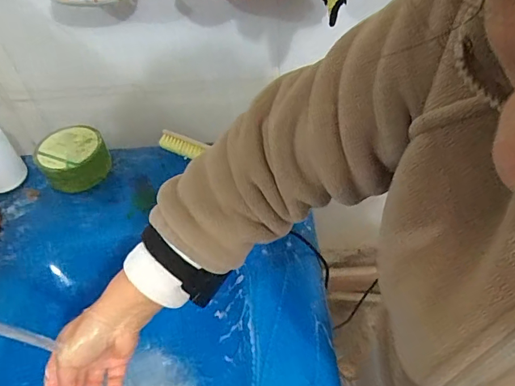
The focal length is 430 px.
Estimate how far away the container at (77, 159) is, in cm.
67.9
